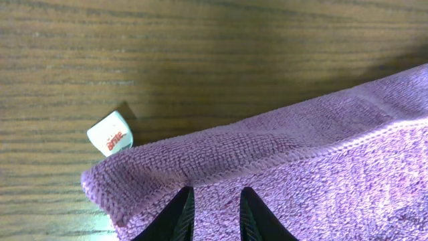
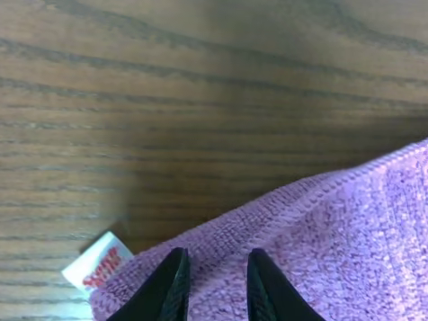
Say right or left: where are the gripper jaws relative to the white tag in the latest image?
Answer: Right.
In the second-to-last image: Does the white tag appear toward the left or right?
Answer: Left.
